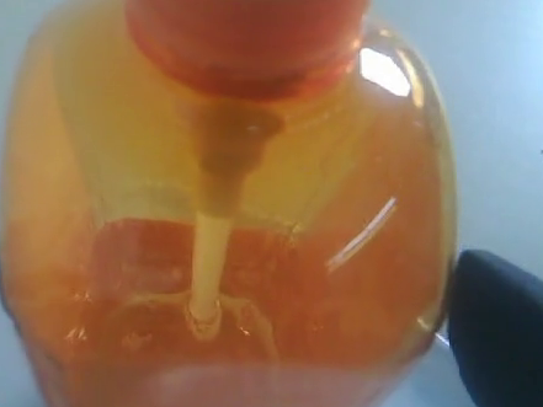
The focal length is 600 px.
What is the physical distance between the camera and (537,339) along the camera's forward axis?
0.092m

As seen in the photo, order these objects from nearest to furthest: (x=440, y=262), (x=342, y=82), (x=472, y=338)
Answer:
1. (x=472, y=338)
2. (x=440, y=262)
3. (x=342, y=82)

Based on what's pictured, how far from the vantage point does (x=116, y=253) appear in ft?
1.010

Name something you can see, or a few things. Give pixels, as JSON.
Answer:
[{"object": "bottle", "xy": [223, 287]}]

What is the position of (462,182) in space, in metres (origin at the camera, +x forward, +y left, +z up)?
(0.367, -0.111, 0.013)

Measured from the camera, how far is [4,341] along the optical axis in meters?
0.275

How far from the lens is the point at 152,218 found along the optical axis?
0.324 meters

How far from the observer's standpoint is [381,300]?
12.37 inches

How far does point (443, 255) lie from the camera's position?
0.336 m

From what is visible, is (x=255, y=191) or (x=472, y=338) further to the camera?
(x=255, y=191)

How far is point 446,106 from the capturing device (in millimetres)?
404

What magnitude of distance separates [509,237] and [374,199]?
7.3 centimetres

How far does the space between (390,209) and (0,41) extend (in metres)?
0.275

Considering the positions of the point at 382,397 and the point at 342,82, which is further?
the point at 342,82

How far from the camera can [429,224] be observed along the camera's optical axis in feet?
1.138

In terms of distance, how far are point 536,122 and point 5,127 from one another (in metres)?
0.331

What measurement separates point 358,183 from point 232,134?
81mm

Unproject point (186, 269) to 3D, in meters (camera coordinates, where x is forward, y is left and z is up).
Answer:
(0.308, 0.043, -0.034)
